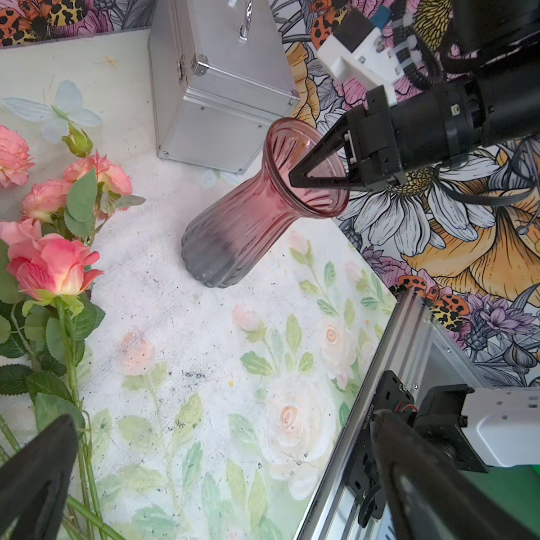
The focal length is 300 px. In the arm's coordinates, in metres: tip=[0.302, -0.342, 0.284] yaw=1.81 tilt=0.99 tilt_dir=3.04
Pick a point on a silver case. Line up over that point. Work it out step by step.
Silver case: pixel (222, 79)
Going straight down, the gripper lands at: (111, 419)
Offset right in the picture ≈ 0.059 m
Offset up in the picture ≈ 0.355 m
Picture right, in the arm's axes = (cos(yaw), sin(yaw)) = (cos(1.81), sin(1.81)) = (-0.237, 0.972)
Picture up, in the arm's axes = (-sin(yaw), cos(yaw)) = (-0.972, -0.237)
Move = offset right · picture right + offset up · picture up = 0.059 · (-0.237, 0.972) + 0.355 · (-0.972, -0.237) = (-0.359, -0.027) m
Target = tip + move = (0.302, -0.342) + (-0.359, -0.027) = (-0.057, -0.369) m
Length of the move = √((-0.359)² + (-0.027)²) = 0.360 m
Lined up before moving (within 0.02 m)? 0.360 ≥ 0.02, so no
